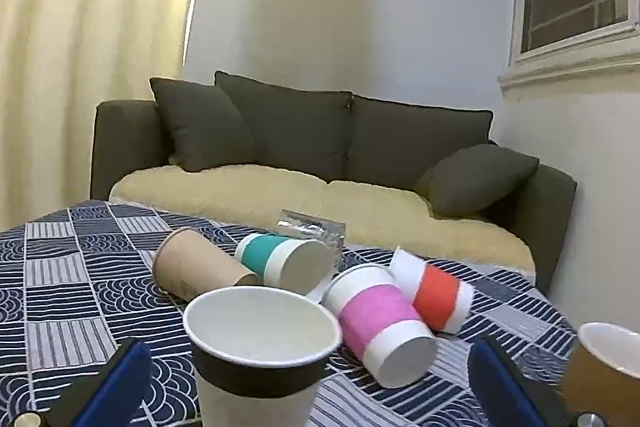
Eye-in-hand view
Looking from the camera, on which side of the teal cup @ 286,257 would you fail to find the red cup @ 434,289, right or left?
left
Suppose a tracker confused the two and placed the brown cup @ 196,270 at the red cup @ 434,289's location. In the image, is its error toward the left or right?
right
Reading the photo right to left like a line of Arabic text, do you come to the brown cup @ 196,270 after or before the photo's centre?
after
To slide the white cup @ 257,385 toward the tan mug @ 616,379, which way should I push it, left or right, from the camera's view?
right
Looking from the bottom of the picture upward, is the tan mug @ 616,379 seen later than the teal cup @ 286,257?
no
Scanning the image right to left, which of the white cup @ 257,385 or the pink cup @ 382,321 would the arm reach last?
the white cup
